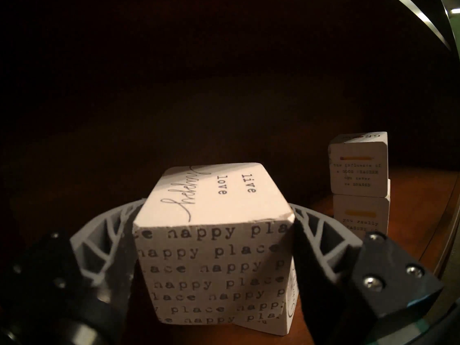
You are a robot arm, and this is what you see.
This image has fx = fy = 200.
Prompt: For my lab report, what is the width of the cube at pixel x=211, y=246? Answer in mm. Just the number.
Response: 70

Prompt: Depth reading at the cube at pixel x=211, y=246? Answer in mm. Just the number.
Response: 86

